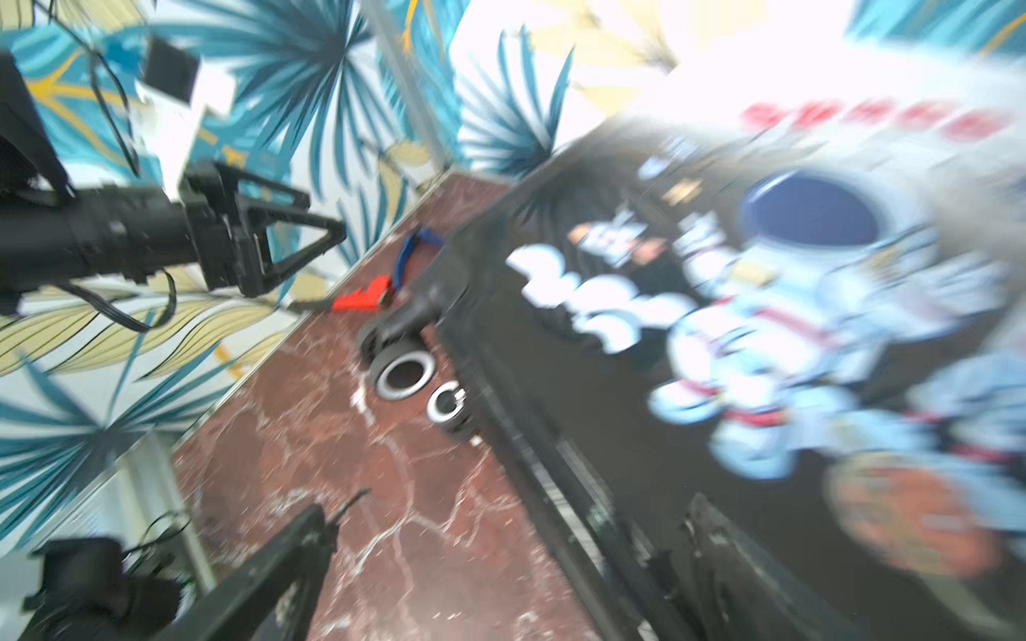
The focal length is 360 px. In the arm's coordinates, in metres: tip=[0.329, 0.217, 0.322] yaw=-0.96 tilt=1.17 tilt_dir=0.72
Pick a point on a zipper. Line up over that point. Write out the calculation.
Zipper: pixel (570, 514)
Going straight down, the gripper lands at: (549, 567)
Error right in the picture ≈ 0.010 m
Error up in the picture ≈ 0.018 m
Picture right, in the arm's axes = (cos(yaw), sin(yaw)) = (cos(-0.96), sin(-0.96)) = (0.574, -0.819)
Picture up, in the arm's axes = (-sin(yaw), cos(yaw)) = (0.819, 0.574)
Move = error right × picture right + error up × picture up = 0.010 × (0.574, -0.819) + 0.018 × (0.819, 0.574) = (0.020, 0.002) m
New position = tip + move = (0.329, 0.217) + (0.020, 0.002) = (0.349, 0.219) m
Distance to move = √(0.020² + 0.002²) = 0.02010 m
Lined up already (within 0.02 m)? 0.02010 ≥ 0.02, so no
